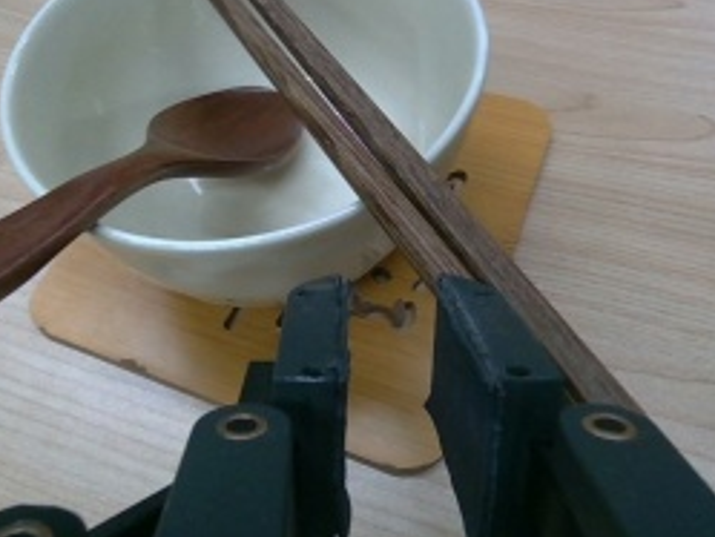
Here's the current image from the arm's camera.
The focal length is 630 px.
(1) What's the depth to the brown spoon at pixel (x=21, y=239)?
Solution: It's roughly 0.110 m from the lens.
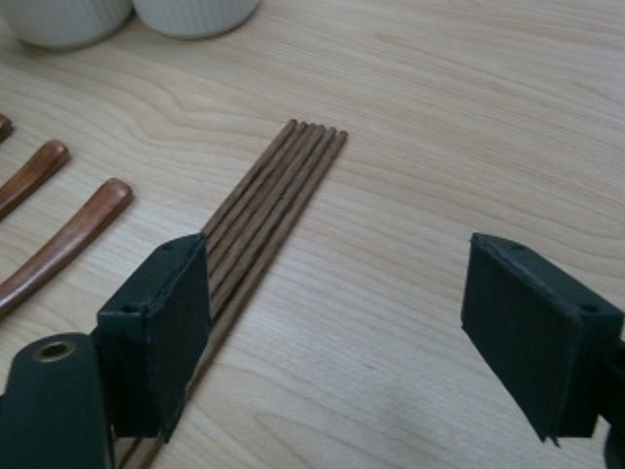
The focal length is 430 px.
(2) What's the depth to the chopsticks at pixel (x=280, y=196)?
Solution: It's roughly 0.194 m from the lens.
